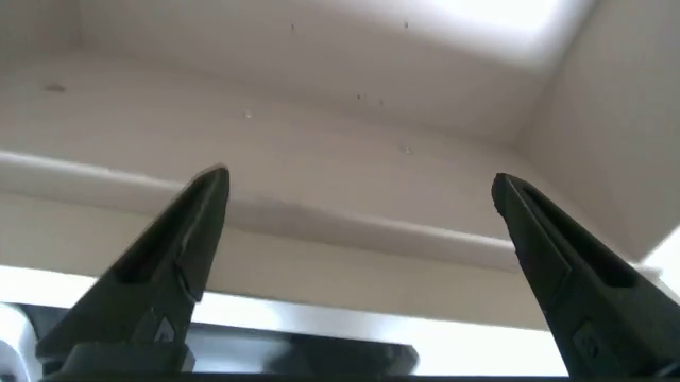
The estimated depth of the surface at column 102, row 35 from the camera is 0.230m.
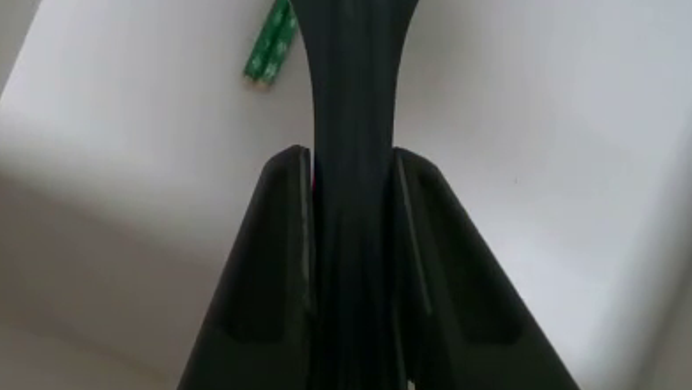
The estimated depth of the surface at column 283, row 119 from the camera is 0.261m.
